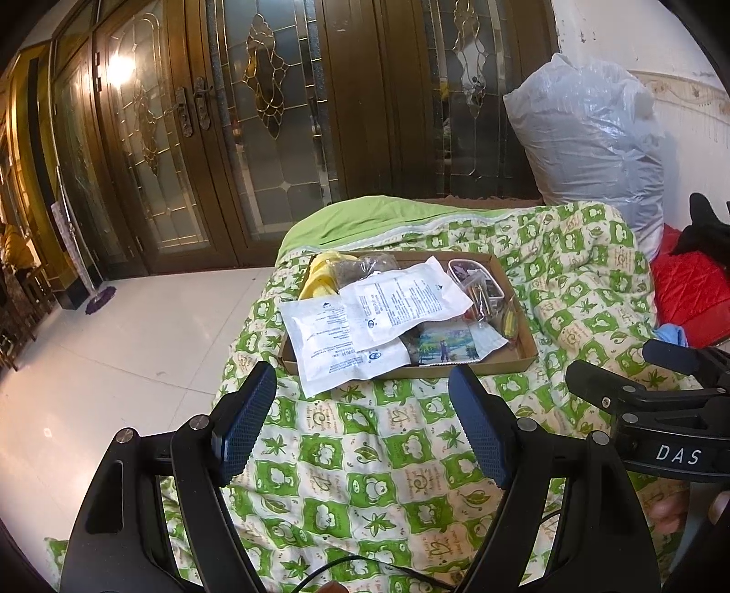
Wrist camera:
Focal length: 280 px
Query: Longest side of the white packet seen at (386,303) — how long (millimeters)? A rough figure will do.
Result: 141mm
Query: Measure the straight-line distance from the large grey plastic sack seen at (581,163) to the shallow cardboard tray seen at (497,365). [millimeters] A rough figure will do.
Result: 452mm
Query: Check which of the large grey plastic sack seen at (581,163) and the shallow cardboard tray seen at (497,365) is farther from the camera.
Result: the large grey plastic sack
